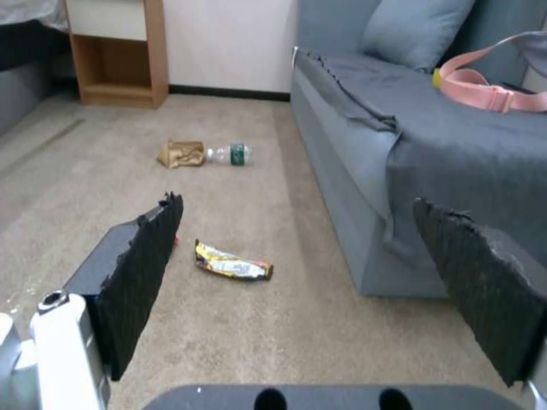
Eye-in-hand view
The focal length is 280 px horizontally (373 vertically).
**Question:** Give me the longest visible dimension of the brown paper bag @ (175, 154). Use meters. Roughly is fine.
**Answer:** 0.17 m, roughly.

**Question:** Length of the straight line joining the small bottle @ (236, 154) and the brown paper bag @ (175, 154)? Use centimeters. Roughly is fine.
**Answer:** 24 cm

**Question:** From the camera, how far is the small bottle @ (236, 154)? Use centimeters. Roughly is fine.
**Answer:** It's 110 cm away.

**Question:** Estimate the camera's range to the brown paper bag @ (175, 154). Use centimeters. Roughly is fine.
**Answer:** 107 cm or so.

